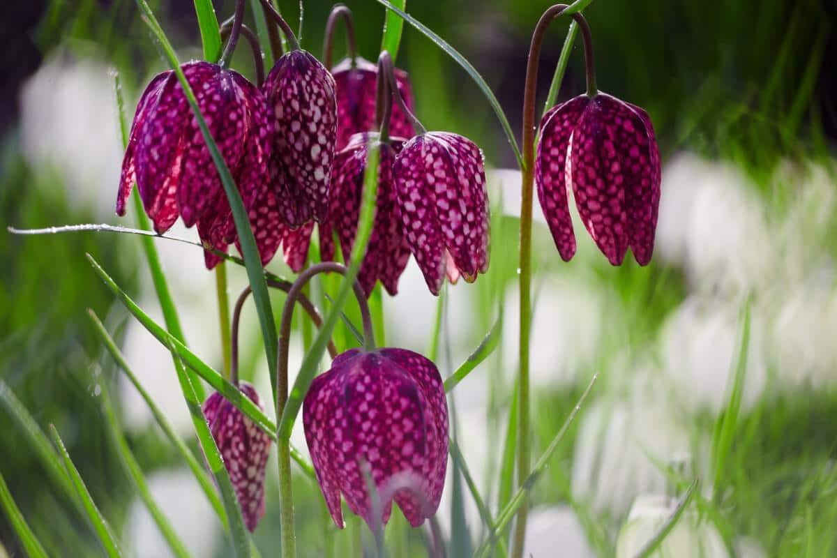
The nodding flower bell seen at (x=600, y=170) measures 3.1cm across.
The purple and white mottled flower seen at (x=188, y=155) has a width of 3.2cm.
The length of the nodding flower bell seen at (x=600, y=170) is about 6.4cm.
